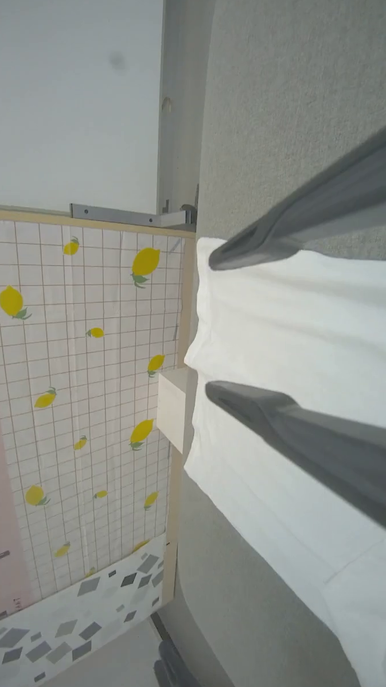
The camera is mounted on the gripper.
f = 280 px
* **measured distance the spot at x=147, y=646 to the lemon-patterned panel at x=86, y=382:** 168 centimetres
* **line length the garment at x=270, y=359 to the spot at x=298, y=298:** 7 centimetres
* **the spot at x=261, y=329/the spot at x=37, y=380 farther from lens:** the spot at x=37, y=380
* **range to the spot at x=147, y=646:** 151 centimetres
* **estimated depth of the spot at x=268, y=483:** 31 centimetres
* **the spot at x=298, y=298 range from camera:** 25 centimetres
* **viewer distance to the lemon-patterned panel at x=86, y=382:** 85 centimetres
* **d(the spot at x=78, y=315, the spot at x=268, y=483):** 65 centimetres
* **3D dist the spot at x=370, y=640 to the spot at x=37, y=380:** 80 centimetres
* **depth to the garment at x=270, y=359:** 29 centimetres
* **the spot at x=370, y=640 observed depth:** 23 centimetres
